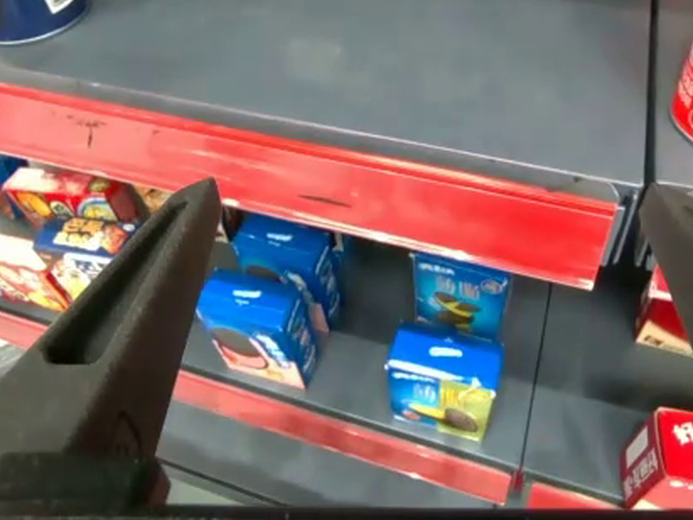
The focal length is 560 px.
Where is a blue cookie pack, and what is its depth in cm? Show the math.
Location: (444, 367)
Edge pixels: (386, 367), (494, 394)
Apparent span = sqrt((494 - 386)^2 + (394 - 367)^2) = 111 px
Physical span ≈ 9.9 cm
Distance from the camera = focal length * physical span / apparent span = 560 * 9.9 / 111 = 49.9 cm
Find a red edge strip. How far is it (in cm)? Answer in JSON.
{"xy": [425, 463], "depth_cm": 59.9}
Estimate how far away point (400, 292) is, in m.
0.685
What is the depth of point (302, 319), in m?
0.580
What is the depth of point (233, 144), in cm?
27.4
